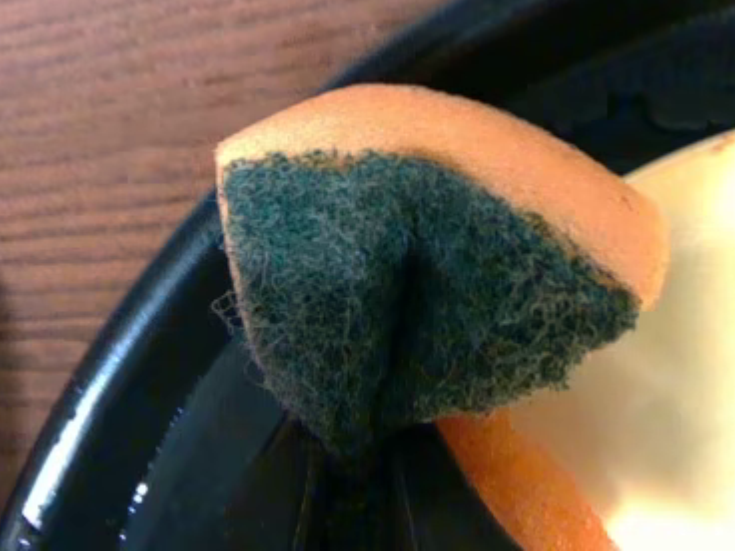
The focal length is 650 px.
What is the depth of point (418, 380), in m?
0.075
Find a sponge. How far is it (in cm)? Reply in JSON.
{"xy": [446, 252], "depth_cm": 7.3}
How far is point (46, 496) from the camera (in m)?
0.117
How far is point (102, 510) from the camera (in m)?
0.124
